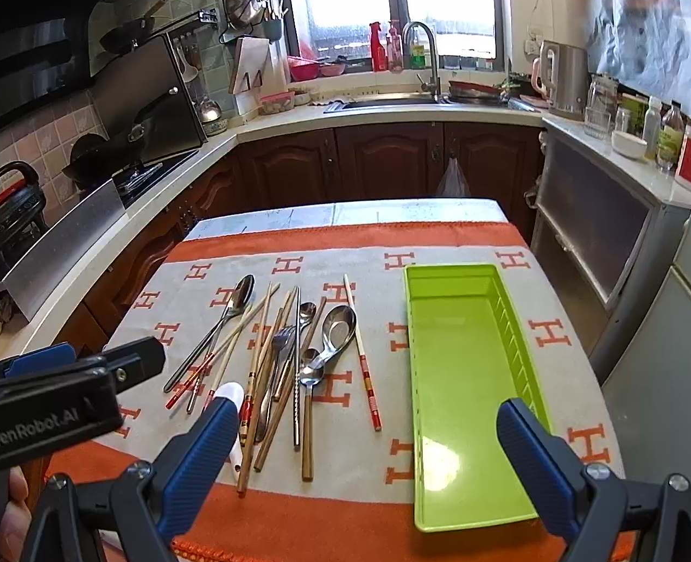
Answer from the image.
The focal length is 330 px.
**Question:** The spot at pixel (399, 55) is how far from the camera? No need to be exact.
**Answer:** 1.30m.

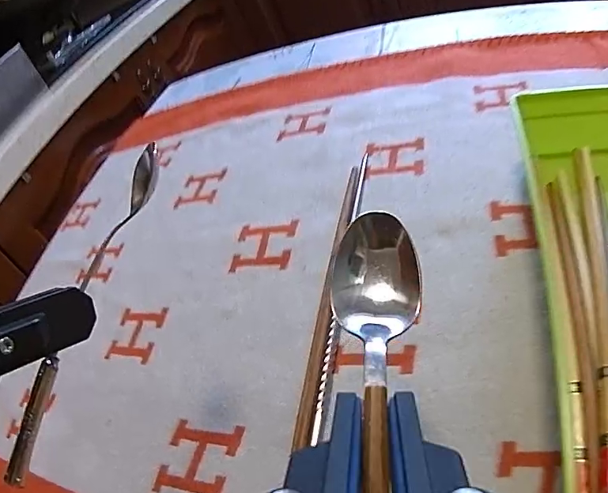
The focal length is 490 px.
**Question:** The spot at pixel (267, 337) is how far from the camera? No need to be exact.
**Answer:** 0.27m.

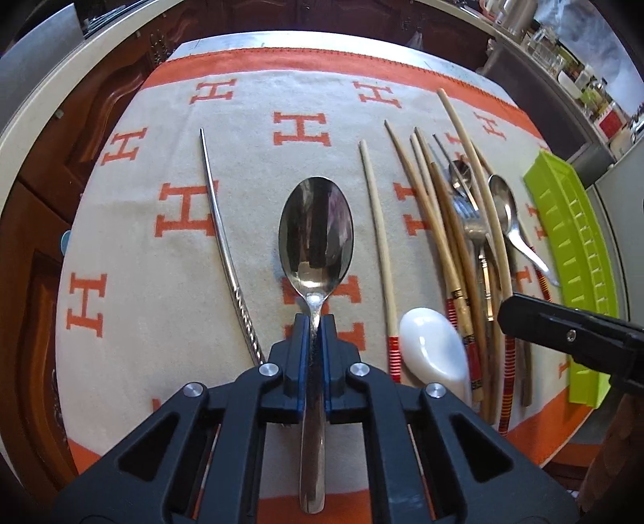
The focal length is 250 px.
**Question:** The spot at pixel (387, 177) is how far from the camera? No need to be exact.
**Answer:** 0.18m.

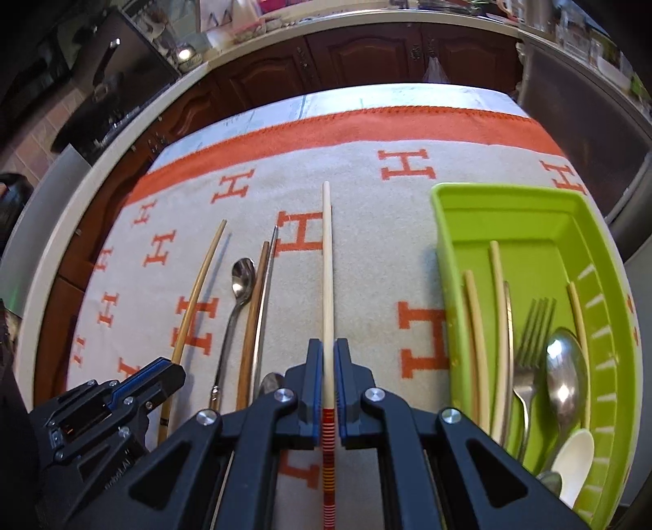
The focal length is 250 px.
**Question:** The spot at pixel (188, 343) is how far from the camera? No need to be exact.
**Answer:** 0.17m.

